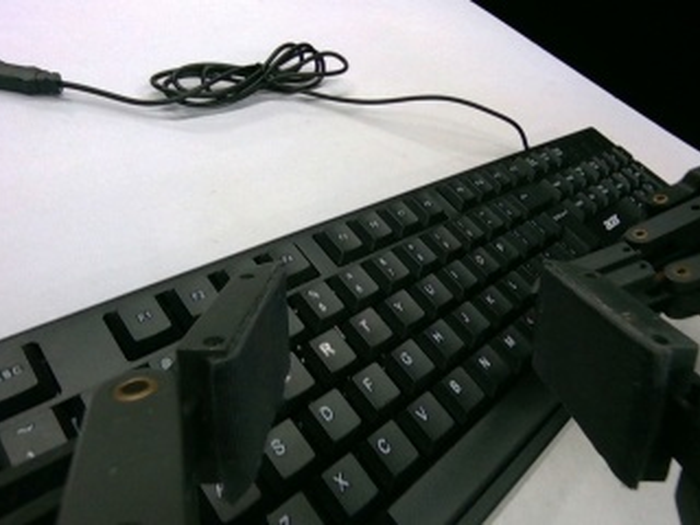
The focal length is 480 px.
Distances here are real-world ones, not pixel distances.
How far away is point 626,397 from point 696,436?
1.0 centimetres

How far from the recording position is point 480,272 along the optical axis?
219 mm

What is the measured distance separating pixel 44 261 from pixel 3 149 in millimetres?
69

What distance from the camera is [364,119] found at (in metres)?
0.32

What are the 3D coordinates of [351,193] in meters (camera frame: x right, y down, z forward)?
(0.001, -0.038, 0.265)

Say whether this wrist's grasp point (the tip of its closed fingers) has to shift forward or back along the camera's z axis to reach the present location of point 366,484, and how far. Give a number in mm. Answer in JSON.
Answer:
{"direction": "forward", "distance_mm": 29}

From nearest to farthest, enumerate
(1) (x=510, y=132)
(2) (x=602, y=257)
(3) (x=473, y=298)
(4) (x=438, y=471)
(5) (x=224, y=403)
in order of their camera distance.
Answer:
(5) (x=224, y=403) < (4) (x=438, y=471) < (2) (x=602, y=257) < (3) (x=473, y=298) < (1) (x=510, y=132)

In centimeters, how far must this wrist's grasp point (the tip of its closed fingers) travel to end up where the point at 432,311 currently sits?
8.6

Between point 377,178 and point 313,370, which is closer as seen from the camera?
point 313,370

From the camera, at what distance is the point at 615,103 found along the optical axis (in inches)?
19.68

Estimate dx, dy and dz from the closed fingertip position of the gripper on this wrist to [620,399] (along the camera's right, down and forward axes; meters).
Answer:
(0.027, 0.014, -0.041)

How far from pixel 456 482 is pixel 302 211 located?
0.15 metres

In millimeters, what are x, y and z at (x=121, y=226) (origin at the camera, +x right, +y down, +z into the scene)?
(-96, -15, 206)

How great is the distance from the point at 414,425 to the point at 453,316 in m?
0.05

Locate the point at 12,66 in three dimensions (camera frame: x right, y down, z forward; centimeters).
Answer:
(-16.6, -9.7, 24.2)

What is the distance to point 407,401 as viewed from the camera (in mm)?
168

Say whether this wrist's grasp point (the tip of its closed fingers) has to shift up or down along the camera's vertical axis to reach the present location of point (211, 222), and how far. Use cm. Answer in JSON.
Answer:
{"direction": "up", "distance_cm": 2.6}

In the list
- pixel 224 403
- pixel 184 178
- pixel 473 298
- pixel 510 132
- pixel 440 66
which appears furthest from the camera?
pixel 440 66

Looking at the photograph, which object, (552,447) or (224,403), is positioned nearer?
(224,403)

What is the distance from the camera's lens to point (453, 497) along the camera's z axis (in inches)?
5.81

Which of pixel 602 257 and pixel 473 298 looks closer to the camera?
pixel 602 257

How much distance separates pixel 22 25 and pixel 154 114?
103mm

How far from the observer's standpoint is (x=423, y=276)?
21.1 cm

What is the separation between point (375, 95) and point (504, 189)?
0.13m

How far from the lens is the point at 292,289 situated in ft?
0.60

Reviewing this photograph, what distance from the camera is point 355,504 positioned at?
13.7cm

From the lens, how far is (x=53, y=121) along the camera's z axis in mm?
237
